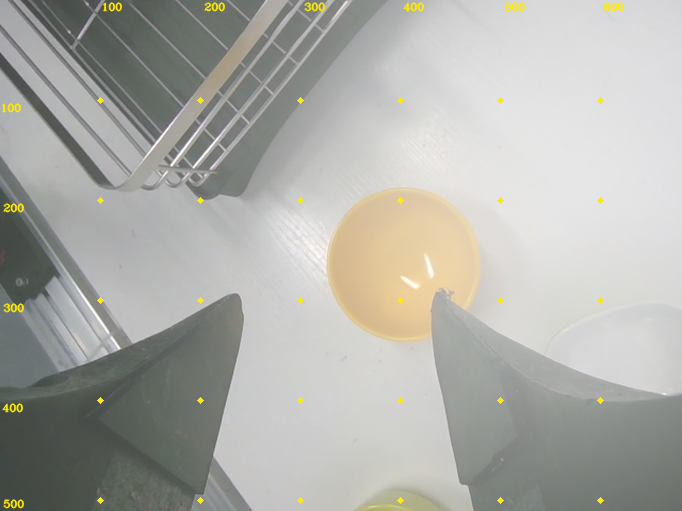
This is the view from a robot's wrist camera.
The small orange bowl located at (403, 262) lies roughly 197 mm from the fingertips.
